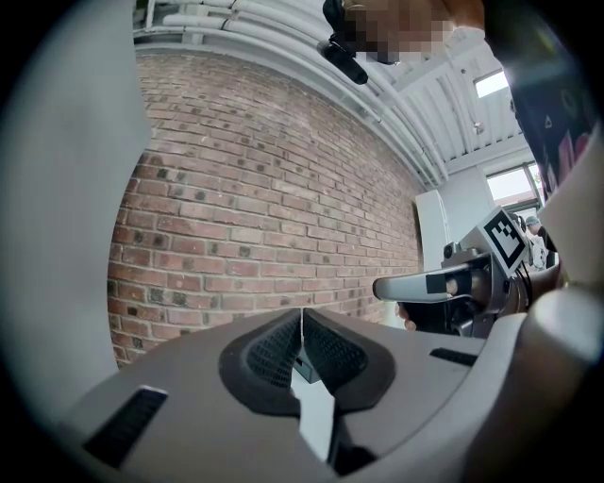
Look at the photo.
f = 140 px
Which of the two, point (328, 162) or point (222, 251), is further from the camera? Use a full sentence.
Answer: Of point (328, 162) and point (222, 251), the one farther from the camera is point (328, 162).
Which of the two, point (323, 313) or point (398, 193), is further from the camera? Use a full sentence.
Answer: Of point (323, 313) and point (398, 193), the one farther from the camera is point (398, 193).
Which of the two, point (204, 170) or point (410, 180), is further from the camera? Use a full sentence.
Answer: Of point (204, 170) and point (410, 180), the one farther from the camera is point (410, 180).
Is point (410, 248) in excess of 90 inches from the lens? Write 1 for yes and 0 for no.
Answer: 0
Between point (410, 180) and point (204, 170), how far is it? Use a full sentence.
Answer: The estimated distance from point (410, 180) to point (204, 170) is 93.6 inches.
